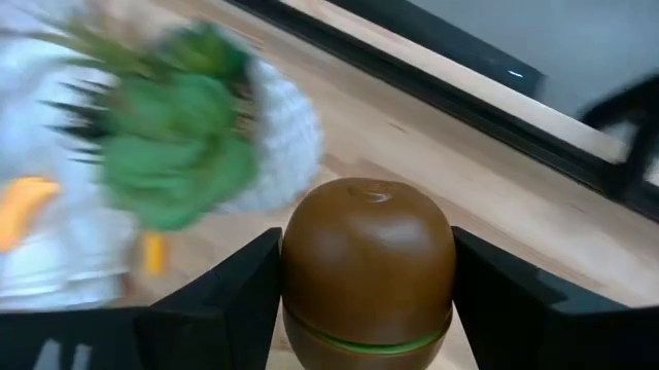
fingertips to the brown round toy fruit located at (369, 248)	3 cm
